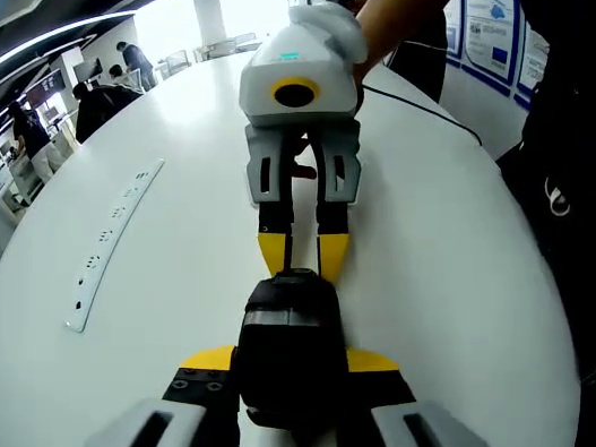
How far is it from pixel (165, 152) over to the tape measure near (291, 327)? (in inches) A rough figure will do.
16
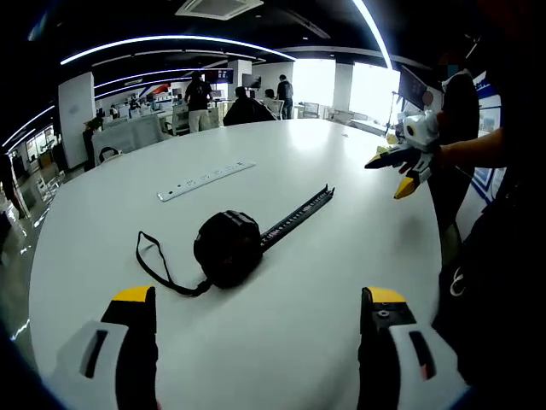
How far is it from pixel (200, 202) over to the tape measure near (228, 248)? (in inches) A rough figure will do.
8
